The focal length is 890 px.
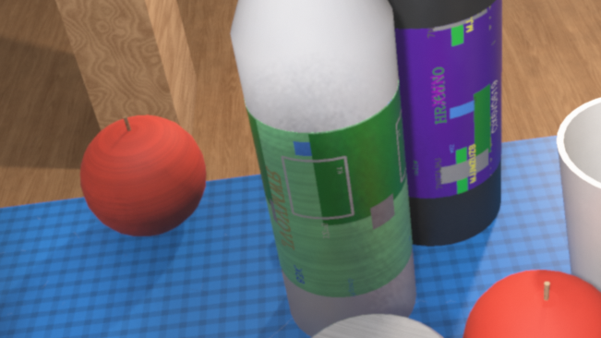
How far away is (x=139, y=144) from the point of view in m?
0.554

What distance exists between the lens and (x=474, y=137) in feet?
1.658

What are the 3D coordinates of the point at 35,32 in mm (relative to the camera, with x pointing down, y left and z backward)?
(-402, 781, -2657)

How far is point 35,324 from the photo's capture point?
0.547 m

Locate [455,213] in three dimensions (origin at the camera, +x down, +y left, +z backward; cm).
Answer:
(2.7, -9.4, -53.5)

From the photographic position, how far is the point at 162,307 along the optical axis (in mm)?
544

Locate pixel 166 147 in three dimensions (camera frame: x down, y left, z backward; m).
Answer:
(-0.013, 0.083, -0.557)

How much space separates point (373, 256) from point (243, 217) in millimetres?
158

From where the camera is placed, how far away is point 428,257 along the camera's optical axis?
544mm

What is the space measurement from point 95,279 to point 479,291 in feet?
0.794

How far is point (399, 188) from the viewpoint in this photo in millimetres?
452

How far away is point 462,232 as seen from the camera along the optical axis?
546mm

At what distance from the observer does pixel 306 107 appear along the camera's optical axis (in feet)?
1.306

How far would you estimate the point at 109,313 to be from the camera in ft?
1.791
